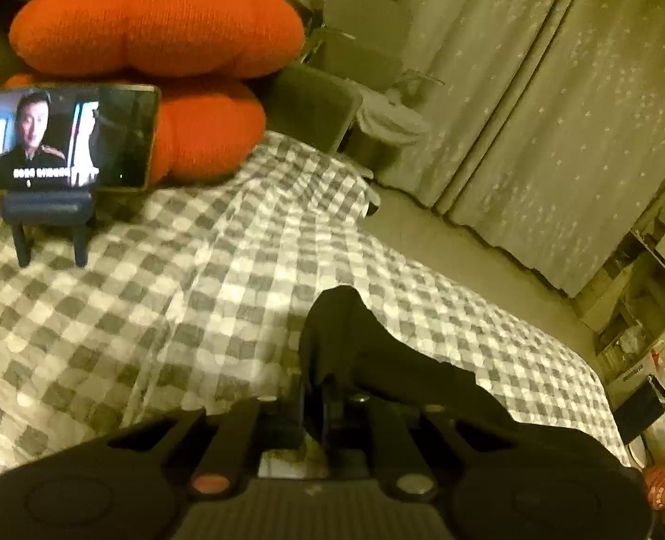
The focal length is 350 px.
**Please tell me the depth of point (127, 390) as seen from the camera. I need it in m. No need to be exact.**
0.17 metres or so.

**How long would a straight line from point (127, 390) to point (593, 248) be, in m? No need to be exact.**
Straight line: 2.44 metres.

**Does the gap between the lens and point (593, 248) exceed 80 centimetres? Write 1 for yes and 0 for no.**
1

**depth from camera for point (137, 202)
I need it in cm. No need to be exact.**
29 centimetres from the camera.

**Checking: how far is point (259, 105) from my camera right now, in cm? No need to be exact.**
It's roughly 43 centimetres from the lens.

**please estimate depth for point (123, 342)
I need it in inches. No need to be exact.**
It's roughly 7 inches from the lens.

